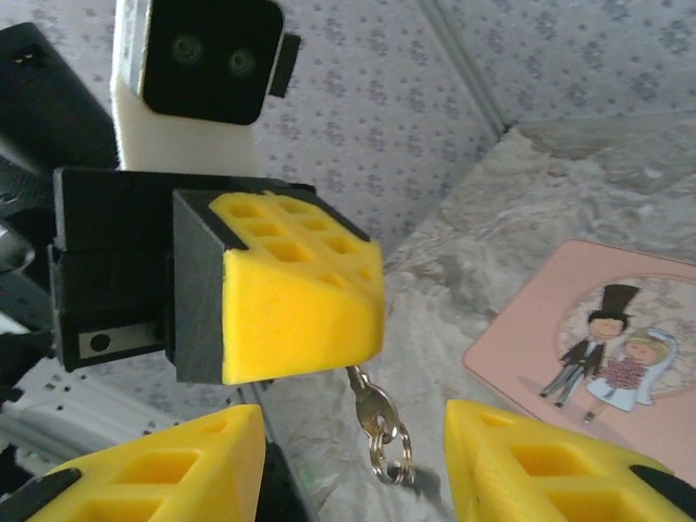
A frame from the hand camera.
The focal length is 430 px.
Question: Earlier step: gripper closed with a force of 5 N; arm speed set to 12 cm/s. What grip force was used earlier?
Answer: 5 N

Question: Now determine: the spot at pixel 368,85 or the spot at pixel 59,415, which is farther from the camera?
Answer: Probably the spot at pixel 368,85.

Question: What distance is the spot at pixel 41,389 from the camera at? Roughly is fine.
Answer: Estimated at 41 centimeters.

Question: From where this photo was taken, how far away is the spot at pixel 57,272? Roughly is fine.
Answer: It's roughly 13 centimeters from the lens.

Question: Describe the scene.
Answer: Black robot grippers with yellow ribbed fingertips are seen above a grey marbled surface. One gripper has a metal key ring hanging at its tip, and a pink card or mat with a cartoon bride and groom lies to the right. The wall behind has a pale floral pattern.

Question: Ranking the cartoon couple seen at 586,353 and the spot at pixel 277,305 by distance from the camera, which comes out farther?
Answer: I think the cartoon couple seen at 586,353.

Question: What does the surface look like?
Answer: Grey, marbled stone

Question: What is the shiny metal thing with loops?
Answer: A key ring with a clasp

